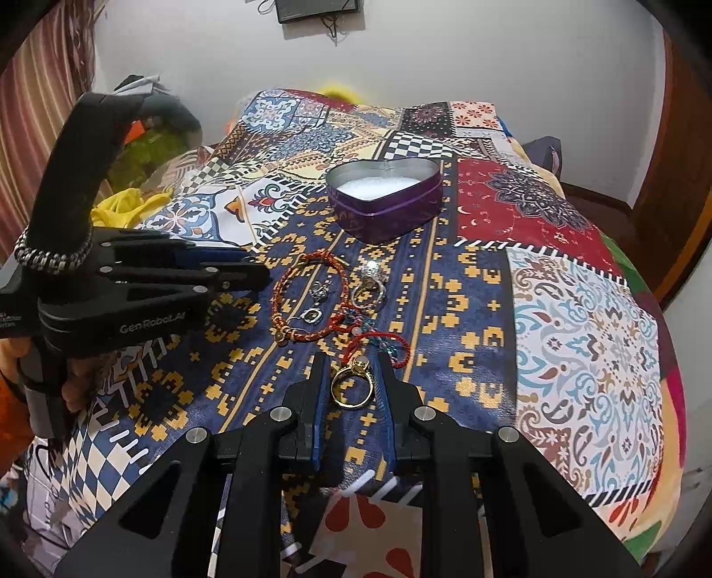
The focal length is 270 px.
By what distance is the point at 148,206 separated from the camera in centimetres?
47.2

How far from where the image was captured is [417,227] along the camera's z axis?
7.99 inches

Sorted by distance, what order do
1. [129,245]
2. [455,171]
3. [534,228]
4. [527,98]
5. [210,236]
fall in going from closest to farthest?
[129,245]
[534,228]
[210,236]
[455,171]
[527,98]

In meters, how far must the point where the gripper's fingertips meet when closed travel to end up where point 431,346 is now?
0.042

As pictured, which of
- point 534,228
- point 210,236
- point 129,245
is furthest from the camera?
point 210,236

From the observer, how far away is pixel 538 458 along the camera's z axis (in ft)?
0.167

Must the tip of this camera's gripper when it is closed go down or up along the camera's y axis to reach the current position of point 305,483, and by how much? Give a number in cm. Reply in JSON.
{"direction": "down", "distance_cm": 3.6}

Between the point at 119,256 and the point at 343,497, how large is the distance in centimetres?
17.5

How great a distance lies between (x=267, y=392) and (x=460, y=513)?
4.00 inches

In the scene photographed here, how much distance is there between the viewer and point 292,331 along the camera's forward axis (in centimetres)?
14.6

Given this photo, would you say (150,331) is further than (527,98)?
No

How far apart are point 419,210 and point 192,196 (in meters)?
0.236

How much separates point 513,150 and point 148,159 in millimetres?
1720

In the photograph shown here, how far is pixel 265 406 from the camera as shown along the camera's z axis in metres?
0.116

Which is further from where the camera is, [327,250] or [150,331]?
[327,250]

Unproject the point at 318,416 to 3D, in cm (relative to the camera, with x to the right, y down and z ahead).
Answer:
(-0.9, 3.8, 8.0)

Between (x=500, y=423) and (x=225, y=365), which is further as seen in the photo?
(x=225, y=365)

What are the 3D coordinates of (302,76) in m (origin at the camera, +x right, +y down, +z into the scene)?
(-0.233, -1.141, 1.094)

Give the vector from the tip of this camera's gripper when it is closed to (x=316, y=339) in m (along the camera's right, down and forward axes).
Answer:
(-0.017, -0.012, 0.014)

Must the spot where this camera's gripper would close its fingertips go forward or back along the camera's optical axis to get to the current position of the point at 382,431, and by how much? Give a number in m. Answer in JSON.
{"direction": "back", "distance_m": 0.028}

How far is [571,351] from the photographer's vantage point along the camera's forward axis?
0.336 feet

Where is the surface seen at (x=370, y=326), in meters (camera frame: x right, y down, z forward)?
(0.012, 0.017, 0.147)

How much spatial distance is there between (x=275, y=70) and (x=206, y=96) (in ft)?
1.593

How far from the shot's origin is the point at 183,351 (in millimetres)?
137

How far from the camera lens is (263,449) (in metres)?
0.062

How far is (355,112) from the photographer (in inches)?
25.49

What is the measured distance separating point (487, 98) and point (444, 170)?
1297 millimetres
